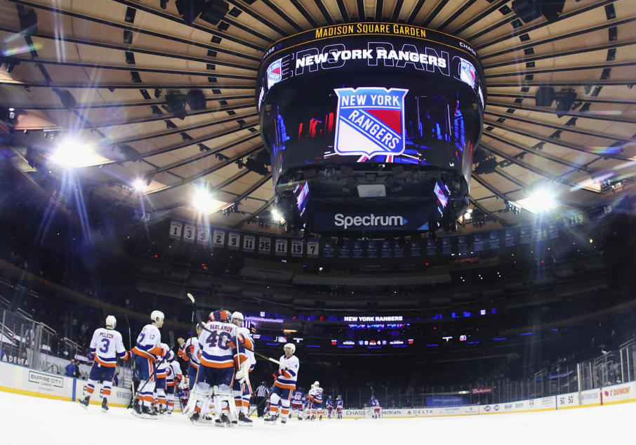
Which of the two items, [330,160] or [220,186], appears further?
[220,186]

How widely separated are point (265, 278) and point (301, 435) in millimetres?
34556

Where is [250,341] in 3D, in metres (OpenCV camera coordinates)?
(-1.36, 2.39, 10.93)

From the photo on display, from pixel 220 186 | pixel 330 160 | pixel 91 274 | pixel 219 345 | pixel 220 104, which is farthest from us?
pixel 91 274

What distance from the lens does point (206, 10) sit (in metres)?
13.6

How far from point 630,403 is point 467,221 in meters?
21.2

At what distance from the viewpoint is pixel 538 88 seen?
668 inches

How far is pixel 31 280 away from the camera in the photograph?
1135 inches

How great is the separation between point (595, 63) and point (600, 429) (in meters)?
13.2

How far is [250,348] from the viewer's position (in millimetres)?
10874

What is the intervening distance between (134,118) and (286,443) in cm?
1555

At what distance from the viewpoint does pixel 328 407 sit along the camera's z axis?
108ft

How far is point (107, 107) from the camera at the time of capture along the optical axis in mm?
18444

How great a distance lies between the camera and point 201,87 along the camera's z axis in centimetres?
1735

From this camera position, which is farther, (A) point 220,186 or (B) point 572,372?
(A) point 220,186

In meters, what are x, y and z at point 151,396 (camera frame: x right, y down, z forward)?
(-3.47, 3.63, 11.37)

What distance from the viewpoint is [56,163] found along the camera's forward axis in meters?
25.1

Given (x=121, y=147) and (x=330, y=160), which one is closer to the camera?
(x=330, y=160)

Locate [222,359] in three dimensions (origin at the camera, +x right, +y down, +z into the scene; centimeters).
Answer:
(-178, 255, 1017)

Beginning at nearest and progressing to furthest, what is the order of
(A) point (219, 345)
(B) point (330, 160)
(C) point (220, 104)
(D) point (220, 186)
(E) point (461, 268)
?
(A) point (219, 345) < (B) point (330, 160) < (C) point (220, 104) < (D) point (220, 186) < (E) point (461, 268)

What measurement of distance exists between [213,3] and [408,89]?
5445mm

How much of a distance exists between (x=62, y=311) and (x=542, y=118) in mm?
26045

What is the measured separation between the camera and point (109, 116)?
19226 millimetres
